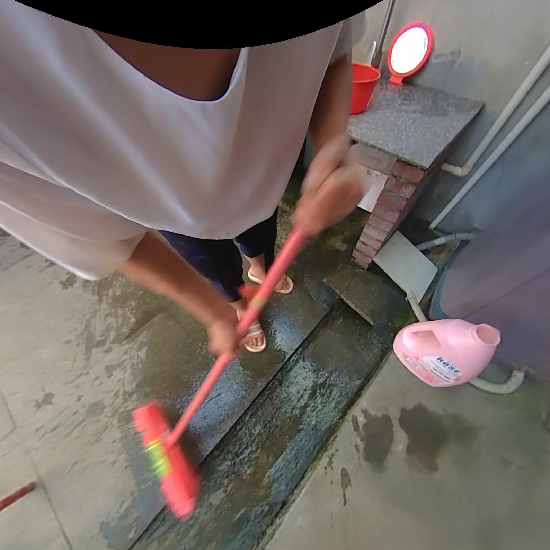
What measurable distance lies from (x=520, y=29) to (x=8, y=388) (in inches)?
90.46

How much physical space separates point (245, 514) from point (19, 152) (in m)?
1.096

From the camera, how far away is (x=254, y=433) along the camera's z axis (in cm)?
91.1

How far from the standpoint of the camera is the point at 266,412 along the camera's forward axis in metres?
0.949

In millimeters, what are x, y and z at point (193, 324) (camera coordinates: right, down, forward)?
(-388, 234, 1119)

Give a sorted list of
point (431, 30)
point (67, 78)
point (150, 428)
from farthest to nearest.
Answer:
point (431, 30)
point (150, 428)
point (67, 78)

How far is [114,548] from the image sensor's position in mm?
735

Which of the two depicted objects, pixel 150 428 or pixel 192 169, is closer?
pixel 192 169

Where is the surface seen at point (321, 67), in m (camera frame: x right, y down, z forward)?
(0.047, -0.213, 0.240)

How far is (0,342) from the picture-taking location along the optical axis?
1047 millimetres

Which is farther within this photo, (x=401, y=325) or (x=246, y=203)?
(x=401, y=325)

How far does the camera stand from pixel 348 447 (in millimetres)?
766

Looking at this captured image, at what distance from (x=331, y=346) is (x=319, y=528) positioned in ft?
1.949

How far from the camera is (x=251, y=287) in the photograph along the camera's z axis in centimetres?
125.3

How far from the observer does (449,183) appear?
1.203 metres

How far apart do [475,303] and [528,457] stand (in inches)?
19.49

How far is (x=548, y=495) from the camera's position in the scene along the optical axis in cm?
70.7

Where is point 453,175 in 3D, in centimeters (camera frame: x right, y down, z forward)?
(88.4, -49.4, 116.3)

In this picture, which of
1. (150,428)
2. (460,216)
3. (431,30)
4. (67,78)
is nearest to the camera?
(67,78)

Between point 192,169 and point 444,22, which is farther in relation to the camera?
point 444,22

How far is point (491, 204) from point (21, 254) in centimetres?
244.6

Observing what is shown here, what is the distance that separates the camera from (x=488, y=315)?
2.684 ft

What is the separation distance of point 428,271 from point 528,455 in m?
0.762
